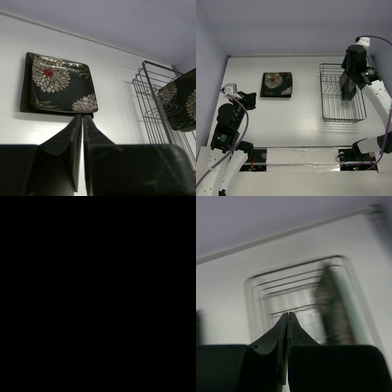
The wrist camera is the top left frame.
What's the forward offset of the dark square plate near x=24, y=88 from the fingertips along the tool axis? Answer: about 0.201 m
hmm, the dark square plate near x=24, y=88... left of my hand or right? Answer: left
